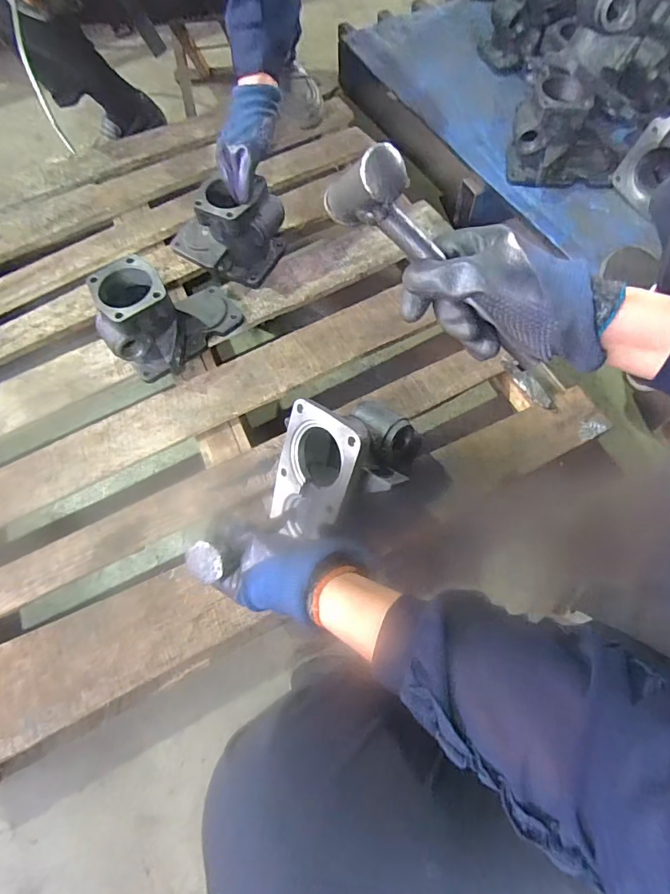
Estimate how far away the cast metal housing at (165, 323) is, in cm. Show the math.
Opposite edges: (103, 267), (181, 371)
Physical size: about 19.5 cm
Size in the image = sqrt((181 - 103)^2 + (371 - 267)^2) = 130 px
Focal length: about 460 px
Depth = focal length * physical size / size in the image = 460 * 19.5 / 130 = 69.0 cm
